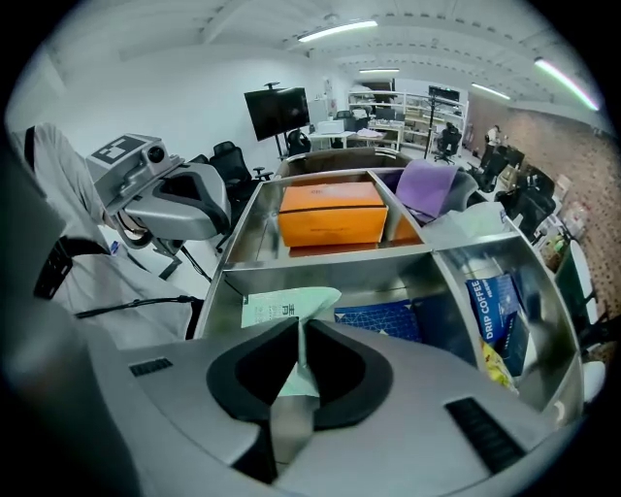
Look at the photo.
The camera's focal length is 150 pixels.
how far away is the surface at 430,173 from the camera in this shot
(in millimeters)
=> It's 194 mm away.
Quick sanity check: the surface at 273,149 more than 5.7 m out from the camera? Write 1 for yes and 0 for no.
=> 0
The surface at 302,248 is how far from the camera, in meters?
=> About 0.244 m from the camera.
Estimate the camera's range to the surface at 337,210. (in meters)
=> Approximately 0.194 m.
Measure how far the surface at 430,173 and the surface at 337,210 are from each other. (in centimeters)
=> Close to 18.9 cm.
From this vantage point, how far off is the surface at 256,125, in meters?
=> Somewhere near 1.626 m.
